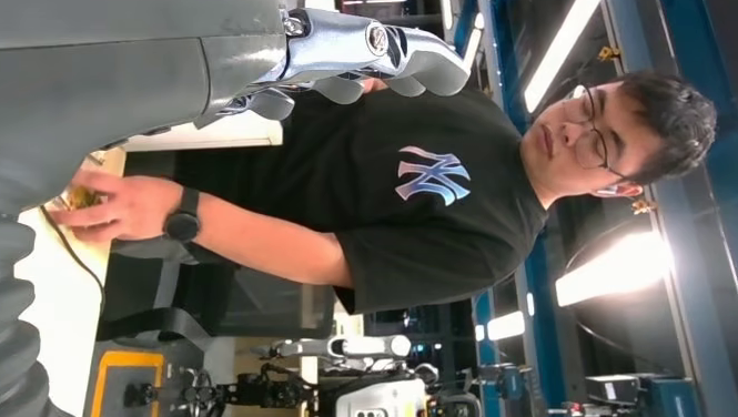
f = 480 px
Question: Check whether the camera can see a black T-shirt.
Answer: Yes

